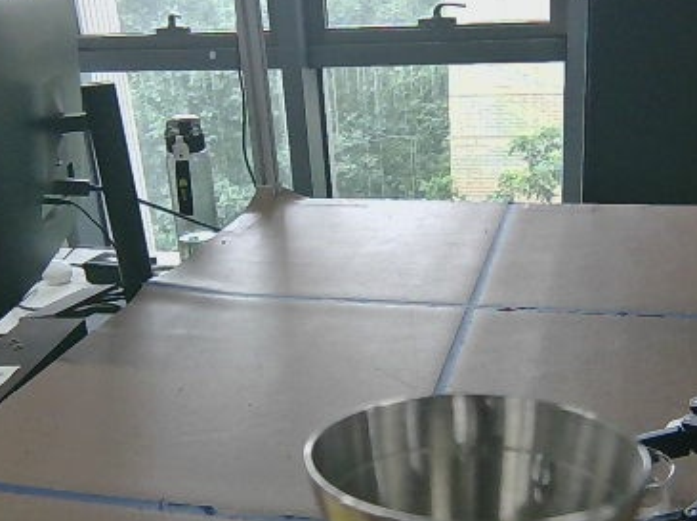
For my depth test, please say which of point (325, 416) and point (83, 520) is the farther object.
Point (325, 416).
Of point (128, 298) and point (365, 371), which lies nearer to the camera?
Point (365, 371).
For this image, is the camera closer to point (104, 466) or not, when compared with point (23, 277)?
Yes.
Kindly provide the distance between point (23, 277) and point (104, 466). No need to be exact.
36 centimetres.
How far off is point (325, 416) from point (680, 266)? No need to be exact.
52 centimetres.
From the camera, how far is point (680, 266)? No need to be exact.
105 centimetres.
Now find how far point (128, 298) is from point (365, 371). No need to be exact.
46 centimetres.
